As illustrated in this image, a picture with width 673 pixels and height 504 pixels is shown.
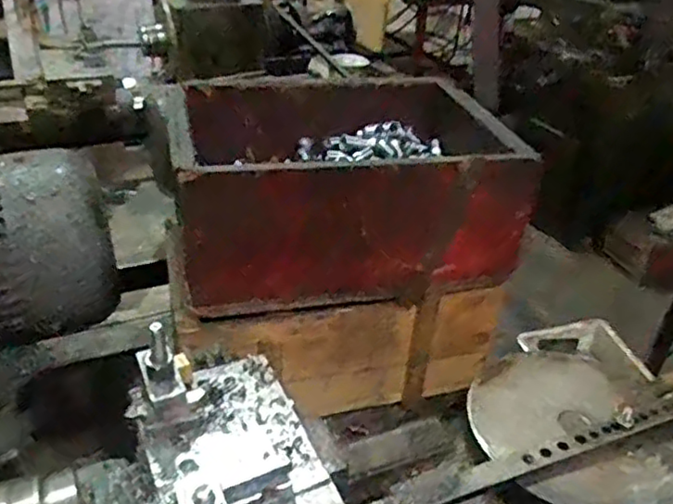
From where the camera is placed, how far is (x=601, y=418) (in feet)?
1.916

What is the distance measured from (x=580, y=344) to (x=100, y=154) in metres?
0.900

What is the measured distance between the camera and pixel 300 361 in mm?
692

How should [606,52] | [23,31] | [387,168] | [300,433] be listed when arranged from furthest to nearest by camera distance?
[23,31] → [606,52] → [387,168] → [300,433]

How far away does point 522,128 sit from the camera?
2.813 meters

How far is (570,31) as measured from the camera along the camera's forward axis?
2.247 metres

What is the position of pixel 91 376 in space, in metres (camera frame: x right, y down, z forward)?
(-0.384, 0.195, 1.011)

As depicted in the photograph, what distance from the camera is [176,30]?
1.230 metres

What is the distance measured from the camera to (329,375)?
720mm

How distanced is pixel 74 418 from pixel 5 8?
2116 millimetres

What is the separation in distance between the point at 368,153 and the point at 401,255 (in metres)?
0.150

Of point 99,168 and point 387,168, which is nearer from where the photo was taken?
point 387,168

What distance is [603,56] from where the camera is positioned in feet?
7.474

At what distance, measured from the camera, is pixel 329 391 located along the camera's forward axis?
0.733 meters

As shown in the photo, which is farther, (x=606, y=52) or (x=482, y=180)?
(x=606, y=52)

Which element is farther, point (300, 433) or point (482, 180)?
point (482, 180)

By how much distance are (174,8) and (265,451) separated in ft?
3.321

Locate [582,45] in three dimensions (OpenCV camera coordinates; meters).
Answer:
(0.856, -0.717, 2.269)

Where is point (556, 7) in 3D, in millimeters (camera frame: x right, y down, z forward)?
(764, -848, 2263)

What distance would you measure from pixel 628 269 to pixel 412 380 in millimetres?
2073

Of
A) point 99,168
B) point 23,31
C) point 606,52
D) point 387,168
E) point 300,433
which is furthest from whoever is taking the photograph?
point 23,31

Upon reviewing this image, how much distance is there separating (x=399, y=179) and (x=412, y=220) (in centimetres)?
4.8

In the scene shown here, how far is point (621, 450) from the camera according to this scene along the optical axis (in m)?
0.560
